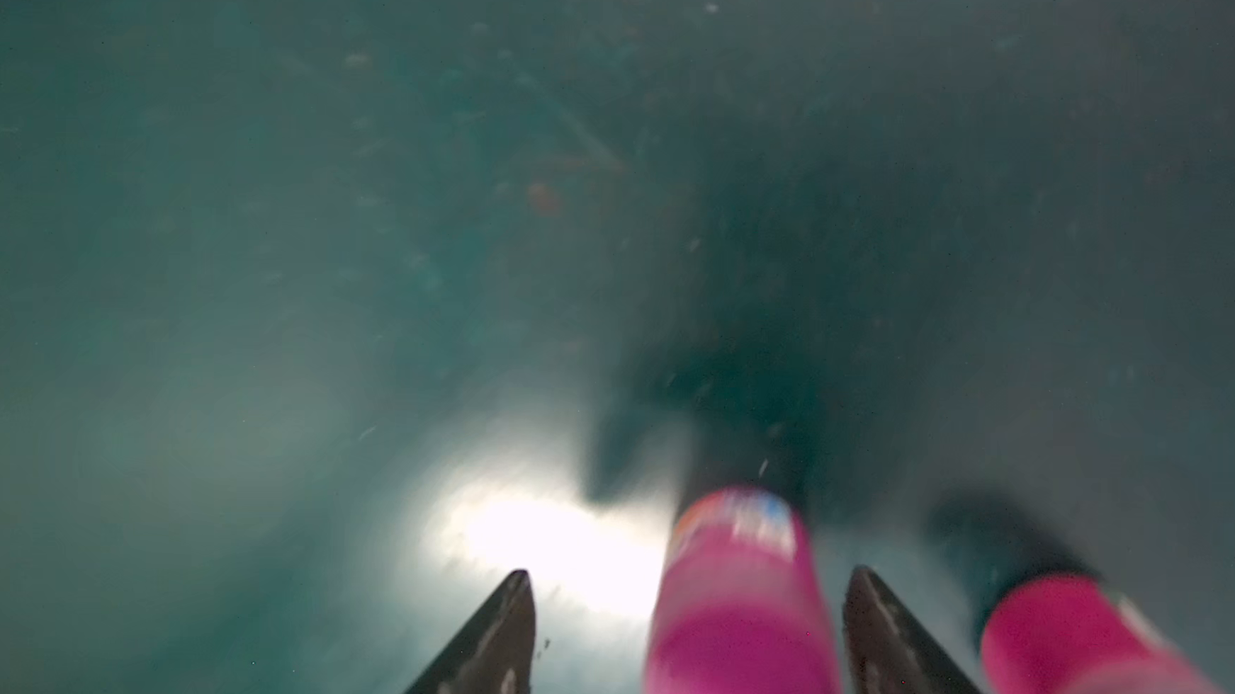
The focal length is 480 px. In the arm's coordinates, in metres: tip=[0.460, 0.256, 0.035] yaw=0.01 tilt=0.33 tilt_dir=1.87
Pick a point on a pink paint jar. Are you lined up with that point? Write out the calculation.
Pink paint jar: at (740, 617)
Where the gripper would land: (683, 598)
Offset right in the image: about 0.010 m
Offset up in the image: about 0.009 m, after correcting for the viewing angle (in raw pixels, the point is below the landing spot)
Image right, in the arm's axes = (cos(yaw), sin(yaw)) = (cos(0.01), sin(0.01)) = (1.000, 0.010)
Image up, in the arm's axes = (-sin(yaw), cos(yaw)) = (-0.010, 1.000)
Move = offset right * image right + offset up * image up = 0.010 * (1.000, 0.010) + 0.009 * (-0.010, 1.000) = (0.010, 0.009) m
Target = tip + move = (0.460, 0.256) + (0.010, 0.009) = (0.470, 0.265) m
Distance to move = sqrt(0.010^2 + 0.009^2) = 0.013 m
Lined up (within 0.02 m)? 0.013 < 0.02, so yes
